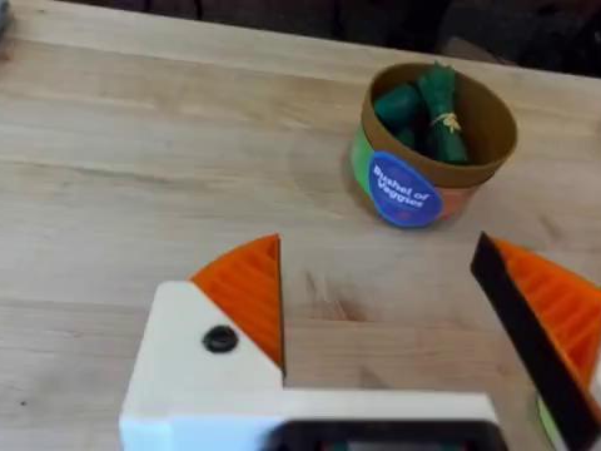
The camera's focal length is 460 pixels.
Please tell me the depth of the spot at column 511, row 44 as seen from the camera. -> 183.5 cm
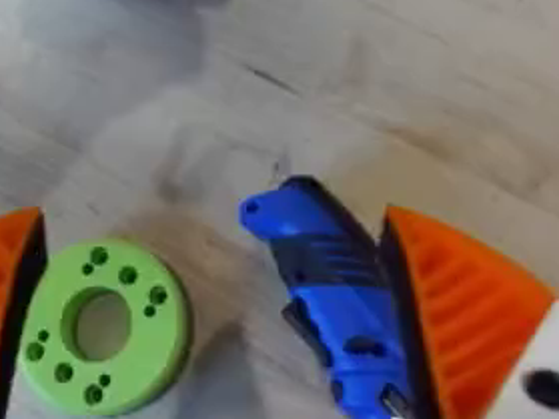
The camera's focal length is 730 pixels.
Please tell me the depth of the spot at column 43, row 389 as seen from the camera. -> 34.6 cm
